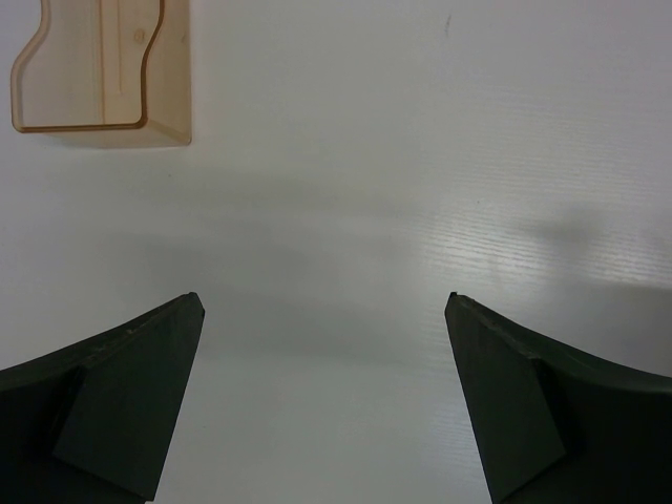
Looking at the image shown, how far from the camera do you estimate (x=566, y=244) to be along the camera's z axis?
0.265 m

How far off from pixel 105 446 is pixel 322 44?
0.262m

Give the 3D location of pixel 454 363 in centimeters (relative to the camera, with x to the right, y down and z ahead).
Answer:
(7.6, 7.5, 27.5)

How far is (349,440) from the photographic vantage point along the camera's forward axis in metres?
0.284

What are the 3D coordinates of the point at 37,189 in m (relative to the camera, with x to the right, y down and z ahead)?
(-0.222, -0.046, 0.298)

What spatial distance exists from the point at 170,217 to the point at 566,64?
28.2 centimetres

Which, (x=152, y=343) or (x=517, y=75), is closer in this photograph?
(x=152, y=343)

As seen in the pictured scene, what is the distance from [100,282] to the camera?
0.297m

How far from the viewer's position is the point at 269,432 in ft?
0.950

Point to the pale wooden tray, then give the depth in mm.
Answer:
[100, 68], 287 mm

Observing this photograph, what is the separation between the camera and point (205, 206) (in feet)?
0.941

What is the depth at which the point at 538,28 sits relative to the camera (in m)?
0.260

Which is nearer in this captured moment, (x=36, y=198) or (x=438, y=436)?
(x=438, y=436)

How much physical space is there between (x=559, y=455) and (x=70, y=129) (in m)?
0.266

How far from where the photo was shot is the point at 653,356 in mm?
262

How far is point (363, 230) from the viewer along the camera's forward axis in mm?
277

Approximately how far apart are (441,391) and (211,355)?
162 mm

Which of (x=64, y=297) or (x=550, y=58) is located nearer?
(x=550, y=58)
